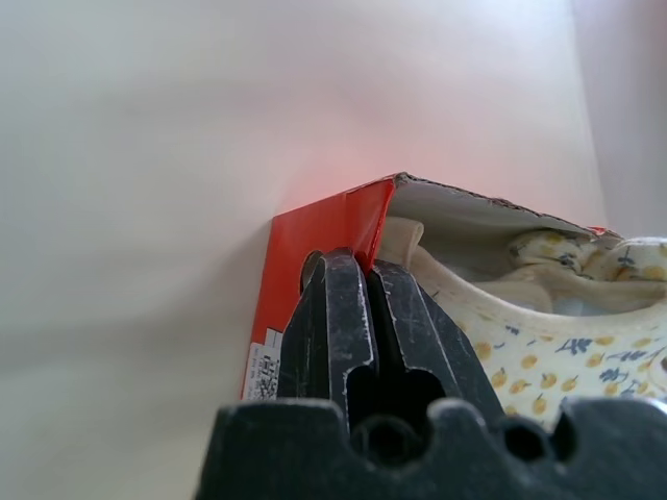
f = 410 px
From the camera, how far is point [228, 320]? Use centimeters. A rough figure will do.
14
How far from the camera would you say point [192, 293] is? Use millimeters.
130
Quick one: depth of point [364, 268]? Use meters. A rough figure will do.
0.09
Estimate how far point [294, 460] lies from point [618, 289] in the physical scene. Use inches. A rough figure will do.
5
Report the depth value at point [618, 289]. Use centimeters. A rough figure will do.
13
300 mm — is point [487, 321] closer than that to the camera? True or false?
true
